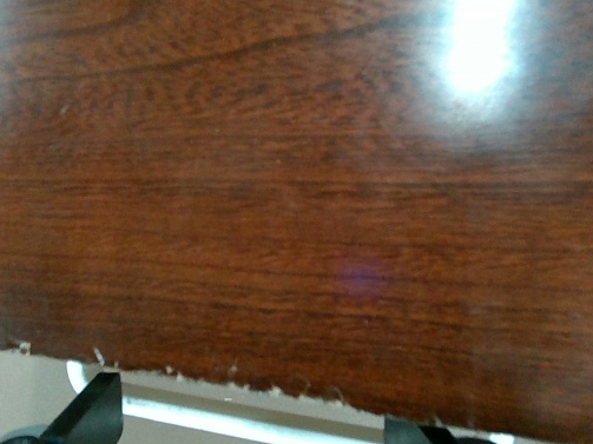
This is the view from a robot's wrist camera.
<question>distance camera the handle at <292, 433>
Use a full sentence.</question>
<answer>From the lens, the handle at <292, 433> is about 16.5 cm away.</answer>
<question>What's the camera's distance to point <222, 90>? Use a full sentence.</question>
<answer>Point <222, 90> lies at roughly 11.4 cm from the camera.</answer>
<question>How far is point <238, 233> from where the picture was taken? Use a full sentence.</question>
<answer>Looking through the camera, point <238, 233> is about 11.1 cm away.</answer>
